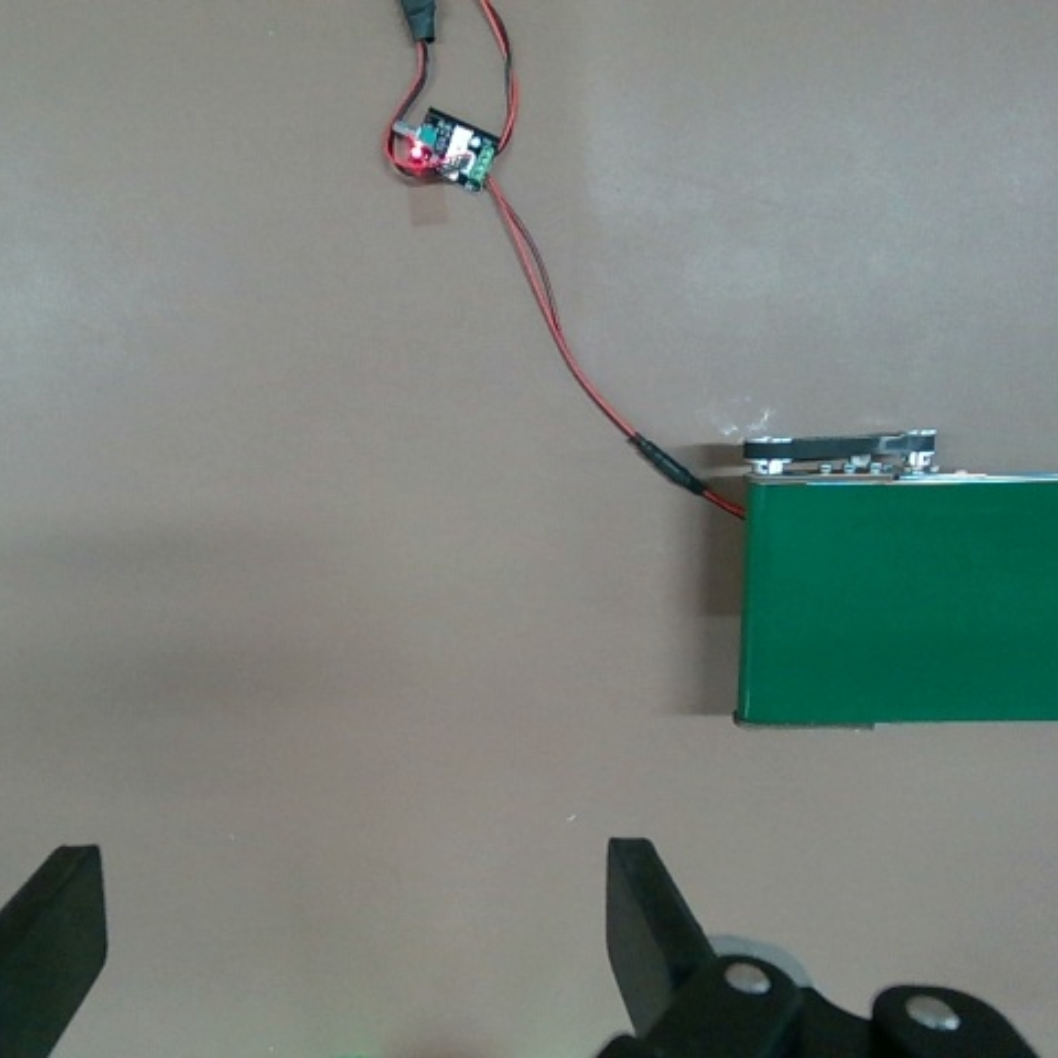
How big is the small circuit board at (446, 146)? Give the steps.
True size ≈ 5.2 cm
Edges: (413, 132), (490, 166)
Apparent size = √((490 − 413)² + (166 − 132)²) = 84 px
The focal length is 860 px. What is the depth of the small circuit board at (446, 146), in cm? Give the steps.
Distance from the camera = focal length × true size / apparent size = 860 × 5.2 / 84 = 53.2 cm
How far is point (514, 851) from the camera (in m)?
0.626
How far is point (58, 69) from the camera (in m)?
0.541
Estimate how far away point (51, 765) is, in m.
0.633
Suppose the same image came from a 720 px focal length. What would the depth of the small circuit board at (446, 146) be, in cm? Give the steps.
Distance from the camera = focal length × true size / apparent size = 720 × 5.2 / 84 = 44.6 cm
